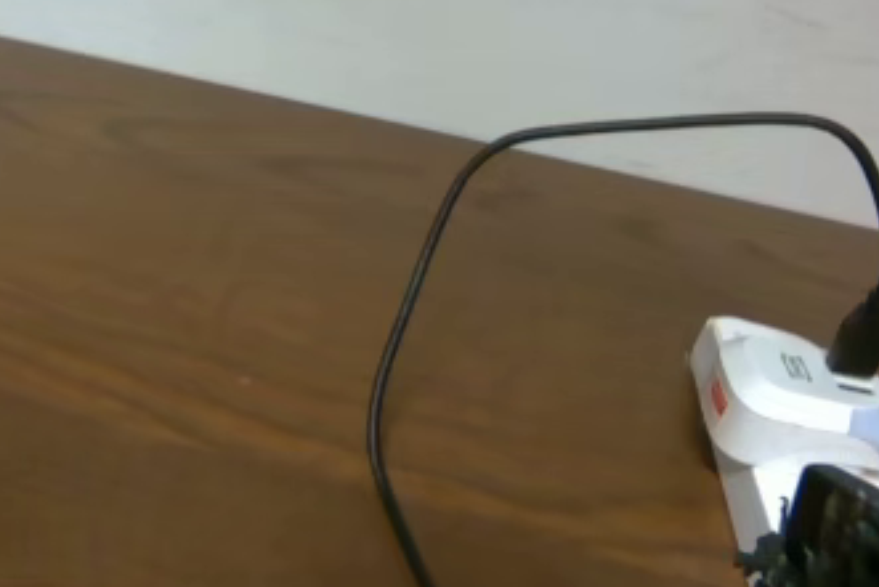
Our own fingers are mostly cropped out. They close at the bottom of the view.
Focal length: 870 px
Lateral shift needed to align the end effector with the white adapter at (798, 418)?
Best guess: 6.8 inches right.

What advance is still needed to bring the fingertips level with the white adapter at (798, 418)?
7.6 inches.

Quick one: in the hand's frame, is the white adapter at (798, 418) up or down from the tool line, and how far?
Move 4.7 inches down.

